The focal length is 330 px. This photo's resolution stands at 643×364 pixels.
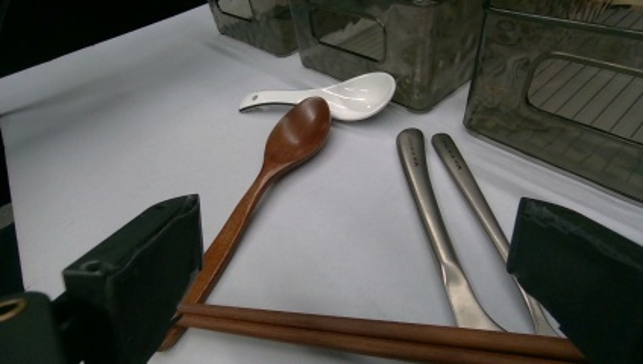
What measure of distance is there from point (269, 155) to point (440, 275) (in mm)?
126

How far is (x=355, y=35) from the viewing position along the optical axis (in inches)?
9.55

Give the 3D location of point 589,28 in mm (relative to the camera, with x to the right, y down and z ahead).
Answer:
(113, -66, 138)

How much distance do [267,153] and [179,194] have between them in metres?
0.066

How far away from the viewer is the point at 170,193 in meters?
0.224

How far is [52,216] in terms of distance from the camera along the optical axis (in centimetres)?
22.9

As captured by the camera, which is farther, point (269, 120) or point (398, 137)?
point (269, 120)

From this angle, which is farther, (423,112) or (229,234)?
(423,112)

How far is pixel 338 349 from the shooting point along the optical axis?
12.7 centimetres

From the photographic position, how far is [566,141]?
16.9 centimetres

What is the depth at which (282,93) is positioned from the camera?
26.2cm

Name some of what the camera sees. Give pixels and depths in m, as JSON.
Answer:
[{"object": "chopsticks", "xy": [364, 329], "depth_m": 0.128}]

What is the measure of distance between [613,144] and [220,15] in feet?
1.322

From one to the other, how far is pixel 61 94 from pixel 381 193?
39.8 cm

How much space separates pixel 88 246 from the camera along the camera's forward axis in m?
0.202

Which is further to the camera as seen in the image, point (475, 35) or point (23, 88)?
point (23, 88)

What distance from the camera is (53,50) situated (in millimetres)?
487

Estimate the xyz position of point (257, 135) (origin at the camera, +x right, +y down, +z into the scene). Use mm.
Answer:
(-49, -37, 254)
